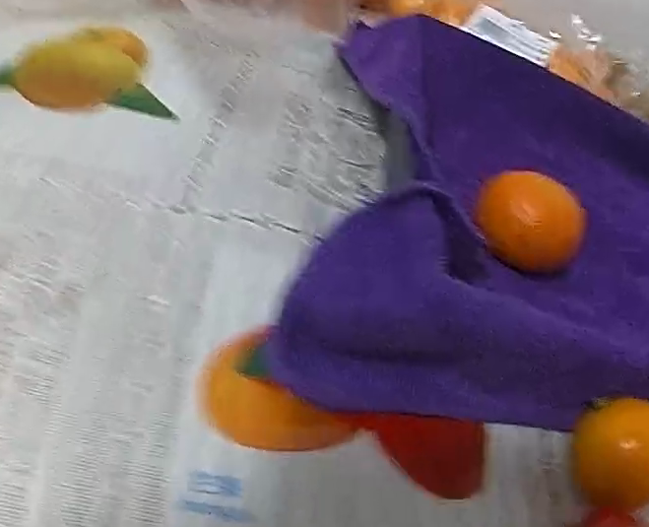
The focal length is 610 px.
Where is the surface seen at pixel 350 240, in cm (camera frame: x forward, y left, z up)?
(15.6, -0.6, 0.6)

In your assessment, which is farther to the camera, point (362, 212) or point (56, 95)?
point (56, 95)

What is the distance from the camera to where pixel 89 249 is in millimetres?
172

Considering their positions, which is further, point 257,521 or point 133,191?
point 133,191

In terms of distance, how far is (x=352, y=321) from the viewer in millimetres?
149

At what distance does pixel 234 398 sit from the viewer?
0.498 feet

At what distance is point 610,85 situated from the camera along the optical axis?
0.38 metres

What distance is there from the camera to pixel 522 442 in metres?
0.17

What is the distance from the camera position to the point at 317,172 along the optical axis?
23.1 centimetres

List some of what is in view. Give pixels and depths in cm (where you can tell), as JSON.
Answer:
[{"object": "purple towel", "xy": [602, 330]}, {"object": "printed tablecloth", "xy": [11, 310], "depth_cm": 15.0}]

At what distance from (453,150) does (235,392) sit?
16.2 centimetres

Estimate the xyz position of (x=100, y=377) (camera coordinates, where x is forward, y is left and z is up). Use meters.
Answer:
(0.144, 0.057, -0.025)

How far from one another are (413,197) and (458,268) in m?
0.03

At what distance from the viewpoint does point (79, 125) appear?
21.0cm

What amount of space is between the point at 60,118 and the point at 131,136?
0.099 ft

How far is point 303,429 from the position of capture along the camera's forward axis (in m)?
0.15

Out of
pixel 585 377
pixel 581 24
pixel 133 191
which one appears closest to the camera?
pixel 585 377

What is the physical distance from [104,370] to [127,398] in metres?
0.01
